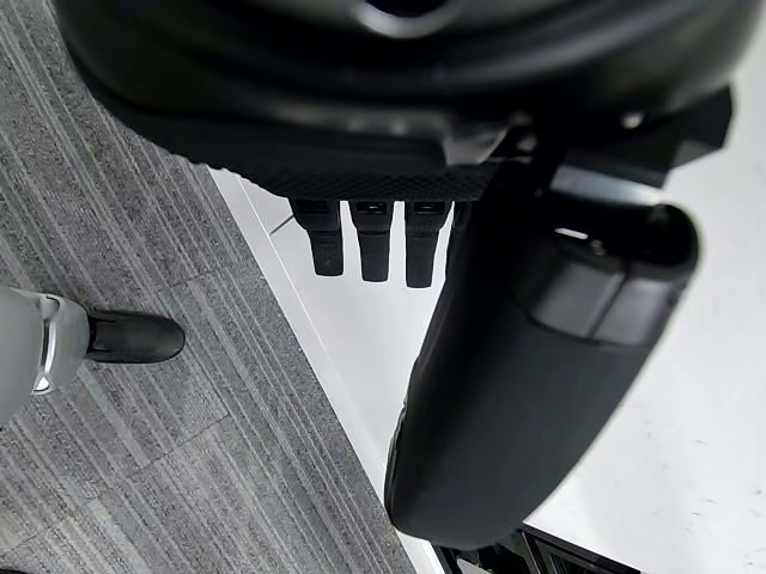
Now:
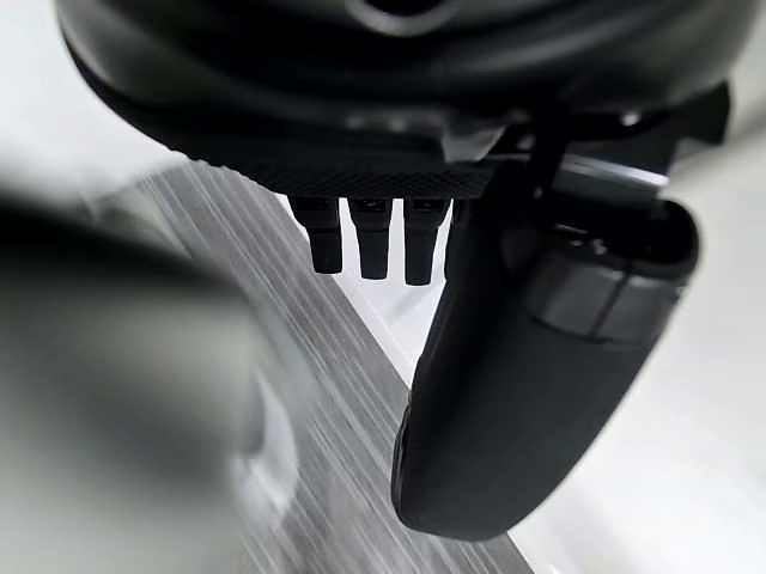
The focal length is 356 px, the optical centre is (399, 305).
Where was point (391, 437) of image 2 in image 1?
[262, 354]
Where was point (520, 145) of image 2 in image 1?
on the gripper
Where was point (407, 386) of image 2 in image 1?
[283, 311]
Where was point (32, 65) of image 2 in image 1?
out of view
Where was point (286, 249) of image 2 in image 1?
hidden
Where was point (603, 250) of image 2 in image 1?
on the gripper
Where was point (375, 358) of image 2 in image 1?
[255, 280]
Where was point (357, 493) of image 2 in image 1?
[220, 401]
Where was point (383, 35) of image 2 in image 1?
on the gripper
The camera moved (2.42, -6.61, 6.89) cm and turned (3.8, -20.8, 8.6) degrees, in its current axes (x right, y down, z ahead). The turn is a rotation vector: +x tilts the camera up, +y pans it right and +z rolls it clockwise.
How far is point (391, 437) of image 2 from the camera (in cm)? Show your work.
Match in image 1: (262, 354)
Lens distortion: small
Corrected for the turn = (262, 354) rotated by (-3.8, 20.8, -8.6) degrees = (406, 384)
Disparity in y = 384 - 437 = -53 px
Pixels from centre = 384 - 305 = 79 px
Depth = (focal length · move down - pixels from centre · move ahead) / disparity = (356 · (-6.61) - 79 · 6.89) / (-53) = (-2353.16 - 544.31) / (-53) = -2897.47 / (-53) = 54.7 cm
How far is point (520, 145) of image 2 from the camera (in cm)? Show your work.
Match in image 1: it moves with the camera, so can't triangulate
Depth ≈ 5.0 cm
